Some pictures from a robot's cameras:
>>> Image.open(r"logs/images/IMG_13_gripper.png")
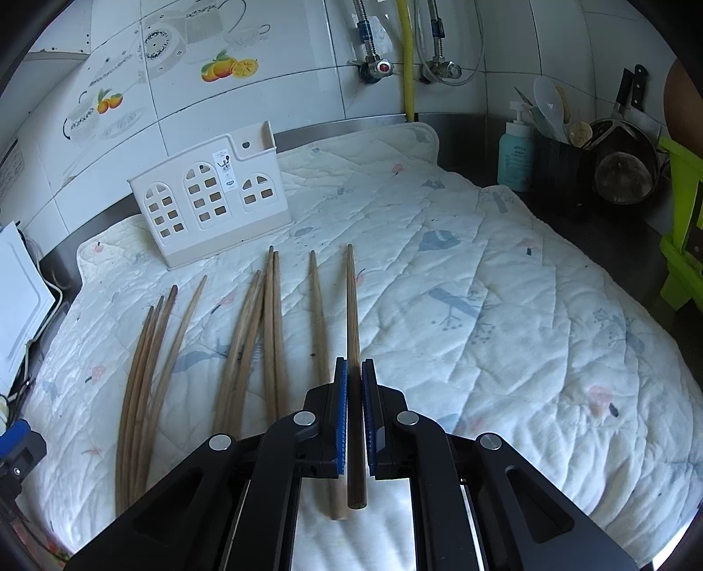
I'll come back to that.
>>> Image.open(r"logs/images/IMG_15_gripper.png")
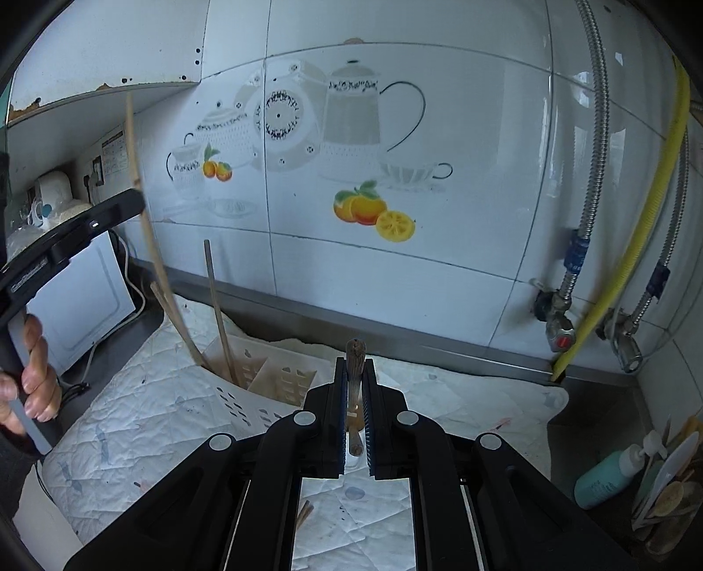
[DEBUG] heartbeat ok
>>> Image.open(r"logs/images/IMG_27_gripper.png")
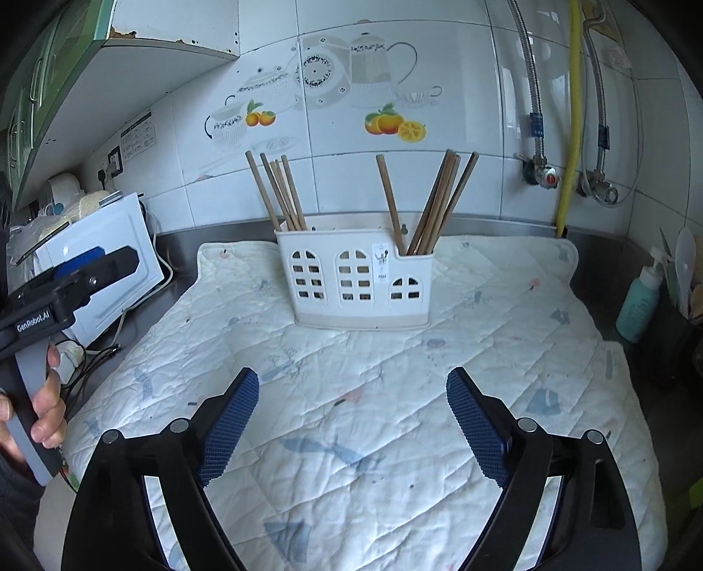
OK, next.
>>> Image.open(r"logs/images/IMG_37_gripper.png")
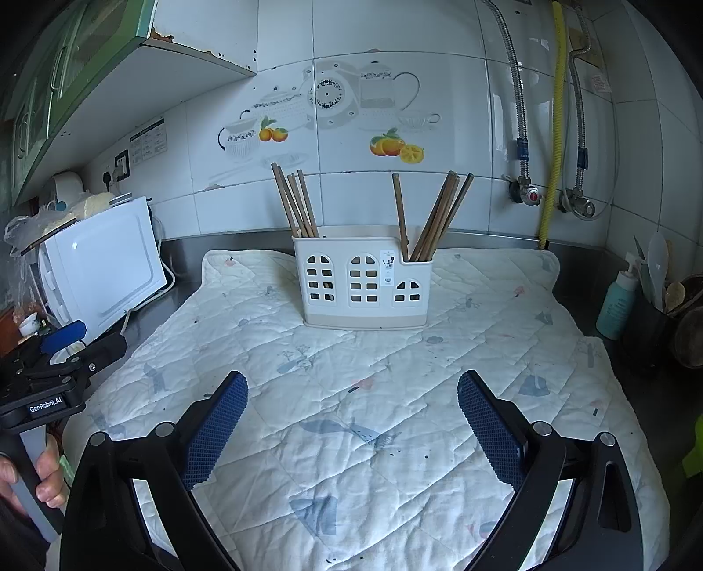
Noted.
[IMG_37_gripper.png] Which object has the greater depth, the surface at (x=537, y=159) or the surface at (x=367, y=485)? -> the surface at (x=537, y=159)
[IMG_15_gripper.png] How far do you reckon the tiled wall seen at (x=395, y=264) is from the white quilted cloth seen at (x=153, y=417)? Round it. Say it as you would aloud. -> forty-five centimetres
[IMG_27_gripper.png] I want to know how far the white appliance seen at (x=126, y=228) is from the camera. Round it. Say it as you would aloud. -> forty-five centimetres
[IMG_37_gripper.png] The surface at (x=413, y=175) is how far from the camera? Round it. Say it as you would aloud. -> forty-six centimetres
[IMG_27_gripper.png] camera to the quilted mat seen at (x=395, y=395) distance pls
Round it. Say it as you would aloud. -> twenty-seven centimetres
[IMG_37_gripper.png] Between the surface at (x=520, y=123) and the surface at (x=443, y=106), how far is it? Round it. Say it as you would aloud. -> fifteen centimetres
